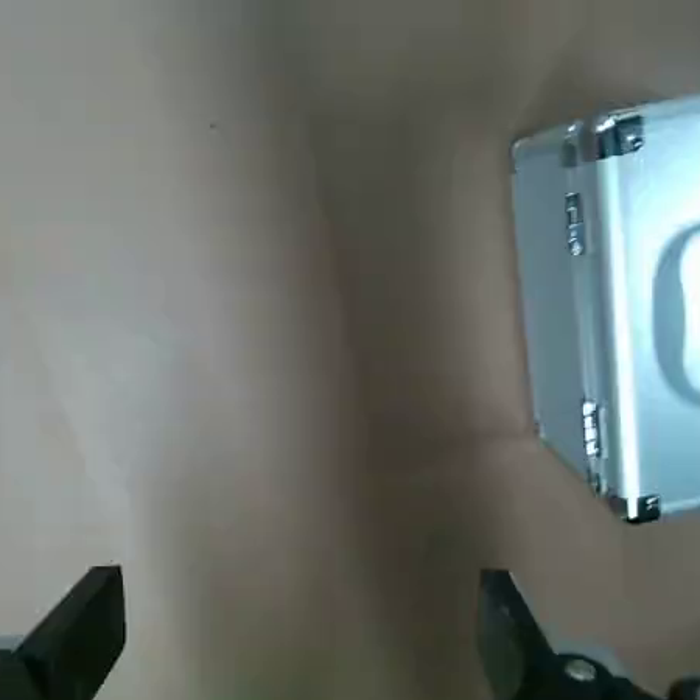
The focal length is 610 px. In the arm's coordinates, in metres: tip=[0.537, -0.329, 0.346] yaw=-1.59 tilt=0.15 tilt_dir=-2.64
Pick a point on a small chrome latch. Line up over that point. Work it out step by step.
Small chrome latch: at (574, 217)
Where the gripper would land: (301, 335)
Offset right in the image ≈ 0.165 m
Offset up in the image ≈ 0.091 m
Image right, in the arm's axes = (cos(yaw), sin(yaw)) = (cos(-1.59), sin(-1.59)) = (-0.019, -1.000)
Image up, in the arm's axes = (-sin(yaw), cos(yaw)) = (1.000, -0.019)
Move = offset right × image right + offset up × image up = 0.165 × (-0.019, -1.000) + 0.091 × (1.000, -0.019) = (0.088, -0.167) m
Target = tip + move = (0.537, -0.329) + (0.088, -0.167) = (0.625, -0.496) m
Distance to move = √(0.088² + (-0.167)²) = 0.189 m
Already lined up (within 0.02 m)? 0.189 ≥ 0.02, so no
